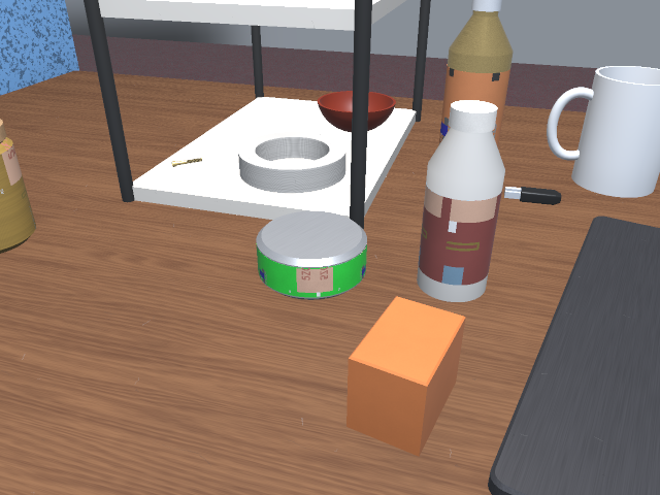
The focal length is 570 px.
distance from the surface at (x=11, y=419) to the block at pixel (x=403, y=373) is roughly 22.1 cm
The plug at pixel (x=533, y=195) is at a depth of 56.2 cm.
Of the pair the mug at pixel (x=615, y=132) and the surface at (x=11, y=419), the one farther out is the mug at pixel (x=615, y=132).
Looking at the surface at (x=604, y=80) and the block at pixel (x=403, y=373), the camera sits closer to the block at pixel (x=403, y=373).
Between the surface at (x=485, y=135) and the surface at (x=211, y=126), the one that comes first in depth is the surface at (x=485, y=135).
